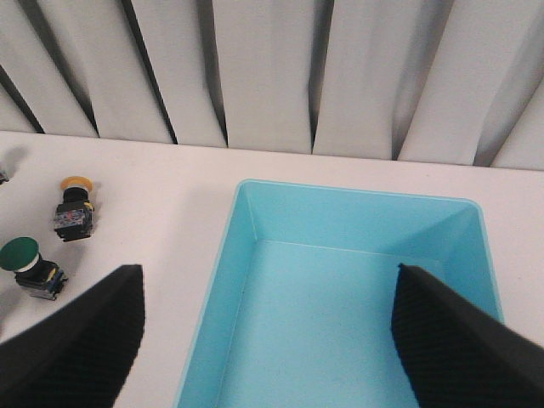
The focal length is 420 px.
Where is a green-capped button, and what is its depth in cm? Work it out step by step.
Pixel: (19, 251)
Endpoints: (19, 237), (19, 269)
Apparent size = 269 - 237 = 32 px
Actual size ≈ 3.5 cm
Depth = focal length * actual size / apparent size = 420 * 3.5 / 32 = 45.9 cm
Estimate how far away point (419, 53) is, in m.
0.477
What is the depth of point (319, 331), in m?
0.438
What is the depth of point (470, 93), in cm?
47.2
